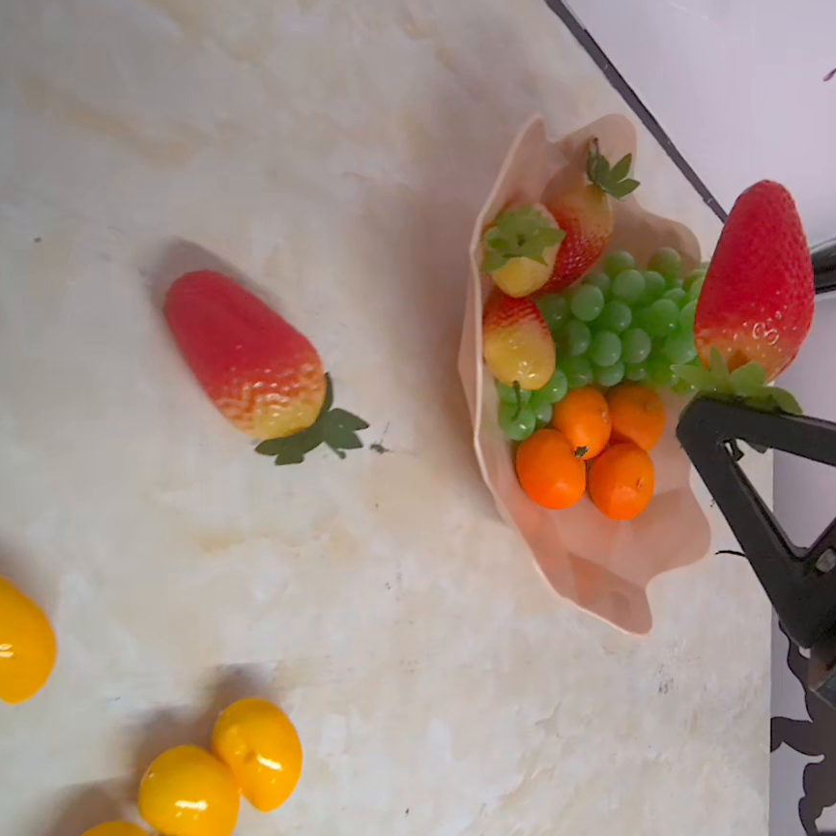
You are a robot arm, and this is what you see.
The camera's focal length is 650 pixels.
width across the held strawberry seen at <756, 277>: 3.3 centimetres.
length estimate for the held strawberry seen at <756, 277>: 5.5 centimetres.
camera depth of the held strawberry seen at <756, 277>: 19.7 centimetres.
